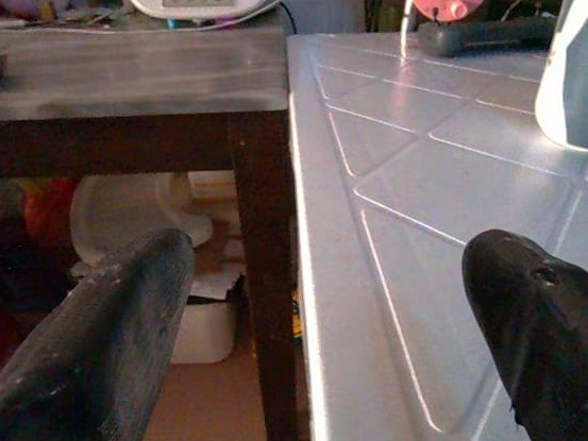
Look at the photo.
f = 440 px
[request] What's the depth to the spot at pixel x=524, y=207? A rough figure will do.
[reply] 22 cm
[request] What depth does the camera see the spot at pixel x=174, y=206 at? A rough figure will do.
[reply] 94 cm
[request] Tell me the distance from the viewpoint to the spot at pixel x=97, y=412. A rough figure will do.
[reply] 6 cm
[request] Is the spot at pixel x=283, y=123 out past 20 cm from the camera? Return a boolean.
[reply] true
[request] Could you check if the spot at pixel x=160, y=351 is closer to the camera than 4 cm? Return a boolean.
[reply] false
